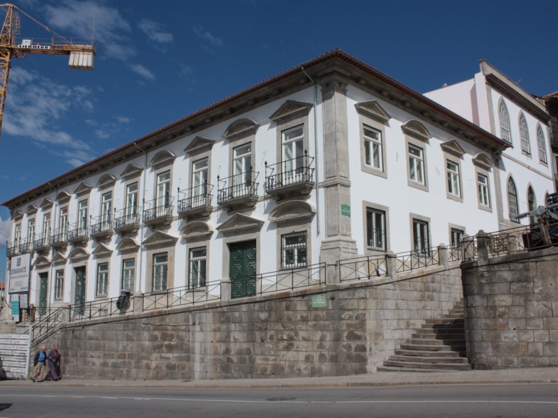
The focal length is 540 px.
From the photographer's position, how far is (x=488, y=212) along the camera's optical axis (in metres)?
26.2

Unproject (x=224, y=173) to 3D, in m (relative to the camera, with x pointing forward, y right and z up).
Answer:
(22.07, -2.22, 1.47)

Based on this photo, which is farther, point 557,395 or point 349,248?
point 349,248

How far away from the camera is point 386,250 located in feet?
63.9

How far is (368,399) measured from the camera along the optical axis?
10252 millimetres

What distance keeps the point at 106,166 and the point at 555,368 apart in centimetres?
2422

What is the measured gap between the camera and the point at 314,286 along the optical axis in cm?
1654

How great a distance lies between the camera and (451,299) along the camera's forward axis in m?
19.1

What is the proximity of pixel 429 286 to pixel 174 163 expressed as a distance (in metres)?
12.9

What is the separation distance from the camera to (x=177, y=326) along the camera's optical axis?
1870 cm

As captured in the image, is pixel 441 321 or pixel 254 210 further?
pixel 254 210

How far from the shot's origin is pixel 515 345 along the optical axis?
45.0ft

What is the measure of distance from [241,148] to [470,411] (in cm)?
1530

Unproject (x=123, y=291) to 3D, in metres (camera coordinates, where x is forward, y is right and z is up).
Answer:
(24.51, -7.07, -3.78)

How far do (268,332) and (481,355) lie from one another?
6.06 m

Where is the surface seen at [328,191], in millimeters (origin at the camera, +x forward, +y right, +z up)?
(18197, 1662, 590)

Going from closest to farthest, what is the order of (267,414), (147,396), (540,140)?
(267,414) < (147,396) < (540,140)

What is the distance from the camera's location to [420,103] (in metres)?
22.0

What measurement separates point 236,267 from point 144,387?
581 cm

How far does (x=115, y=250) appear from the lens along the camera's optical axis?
27500mm

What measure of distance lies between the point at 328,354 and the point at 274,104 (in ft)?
32.1

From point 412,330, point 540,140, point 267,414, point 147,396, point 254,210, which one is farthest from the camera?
point 540,140
